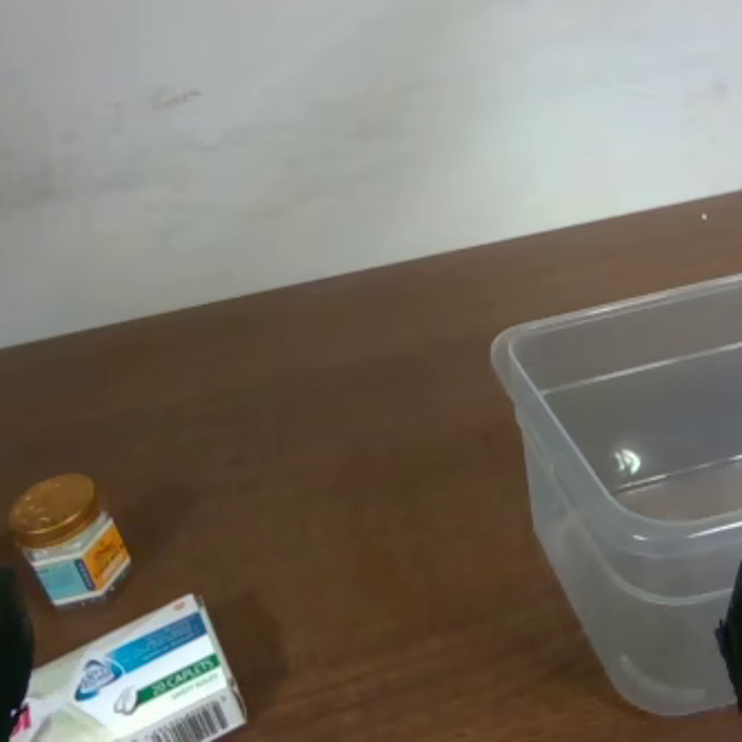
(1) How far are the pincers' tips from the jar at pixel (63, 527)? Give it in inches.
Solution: 10.4
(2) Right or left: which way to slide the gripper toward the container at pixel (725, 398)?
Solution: right
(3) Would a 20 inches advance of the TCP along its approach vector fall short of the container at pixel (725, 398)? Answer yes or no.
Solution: no
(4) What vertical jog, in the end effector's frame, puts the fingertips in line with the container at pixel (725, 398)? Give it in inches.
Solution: 3.9 down
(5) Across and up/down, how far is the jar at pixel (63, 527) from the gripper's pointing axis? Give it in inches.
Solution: 5.5 left, then 5.4 down
